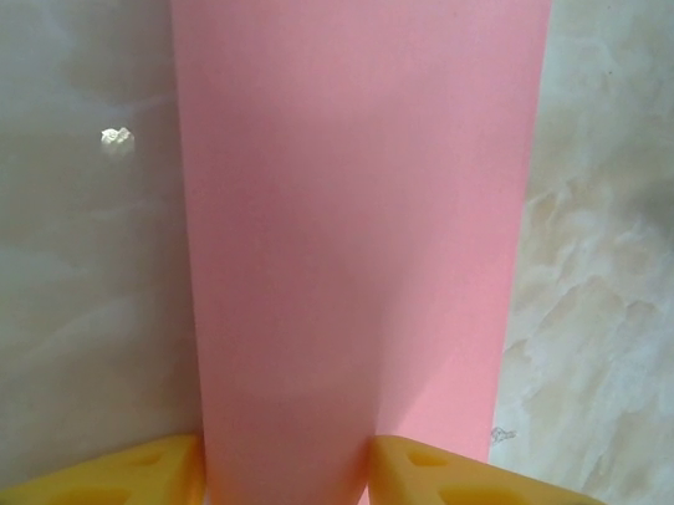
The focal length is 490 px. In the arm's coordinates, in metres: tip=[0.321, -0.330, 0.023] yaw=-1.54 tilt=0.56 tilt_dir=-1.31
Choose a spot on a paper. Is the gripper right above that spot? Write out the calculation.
Paper: pixel (351, 224)
Going straight down, the gripper lands at: (284, 456)
Error right in the picture ≈ 0.012 m
Error up in the picture ≈ 0.044 m
Picture right, in the arm's axes = (cos(yaw), sin(yaw)) = (cos(-1.54), sin(-1.54)) = (0.031, -1.000)
Picture up, in the arm's axes = (-sin(yaw), cos(yaw)) = (1.000, 0.031)
Move = error right × picture right + error up × picture up = 0.012 × (0.031, -1.000) + 0.044 × (1.000, 0.031) = (0.044, -0.011) m
Target = tip + move = (0.321, -0.330) + (0.044, -0.011) = (0.365, -0.341) m
Length of the move = √(0.044² + (-0.011)²) = 0.045 m
Lined up (within 0.02 m)? 0.045 ≥ 0.02, so no
